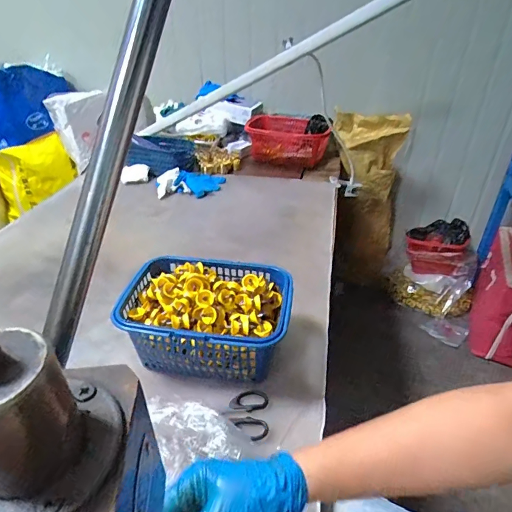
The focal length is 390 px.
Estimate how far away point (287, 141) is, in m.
1.299
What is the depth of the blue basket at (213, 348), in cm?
60.8
